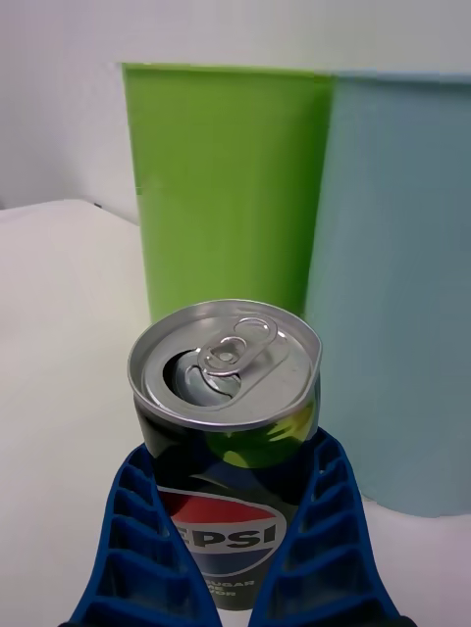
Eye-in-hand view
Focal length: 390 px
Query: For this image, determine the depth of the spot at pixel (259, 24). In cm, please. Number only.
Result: 33.8
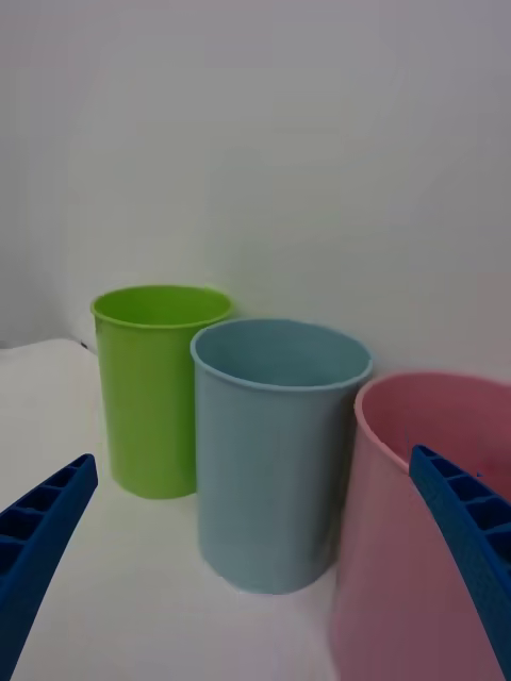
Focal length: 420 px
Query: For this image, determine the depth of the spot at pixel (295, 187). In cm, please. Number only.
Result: 43.3
